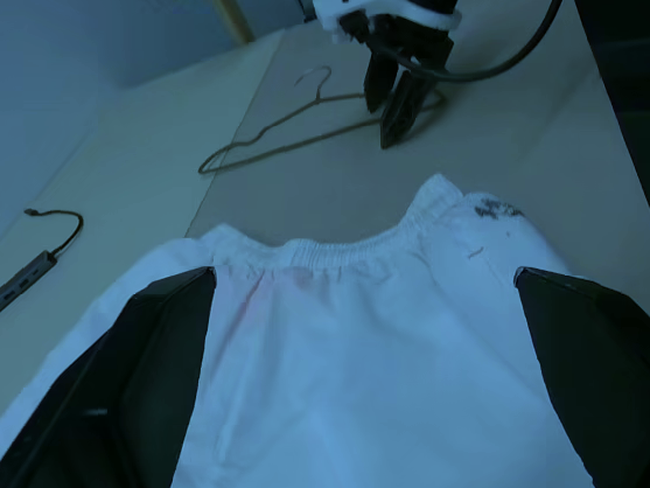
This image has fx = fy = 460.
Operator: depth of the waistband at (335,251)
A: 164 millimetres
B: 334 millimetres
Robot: B
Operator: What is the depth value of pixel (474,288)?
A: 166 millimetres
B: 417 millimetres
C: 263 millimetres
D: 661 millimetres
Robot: C
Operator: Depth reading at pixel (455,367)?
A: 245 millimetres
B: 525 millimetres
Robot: A
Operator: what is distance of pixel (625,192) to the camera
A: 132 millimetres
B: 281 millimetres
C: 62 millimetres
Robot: B
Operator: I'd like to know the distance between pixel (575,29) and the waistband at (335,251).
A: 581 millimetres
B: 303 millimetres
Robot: B
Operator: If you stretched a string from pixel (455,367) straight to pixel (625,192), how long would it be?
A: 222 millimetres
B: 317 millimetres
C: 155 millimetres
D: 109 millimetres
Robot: C
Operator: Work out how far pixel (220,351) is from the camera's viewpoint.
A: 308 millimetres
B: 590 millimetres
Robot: A
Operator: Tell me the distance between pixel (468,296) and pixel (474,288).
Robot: 6 millimetres
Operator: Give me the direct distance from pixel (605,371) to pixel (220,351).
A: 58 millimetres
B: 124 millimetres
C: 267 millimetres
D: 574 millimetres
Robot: C
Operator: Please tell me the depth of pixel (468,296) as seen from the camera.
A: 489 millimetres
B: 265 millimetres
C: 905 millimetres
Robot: B
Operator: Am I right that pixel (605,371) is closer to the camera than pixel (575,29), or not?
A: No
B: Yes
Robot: B
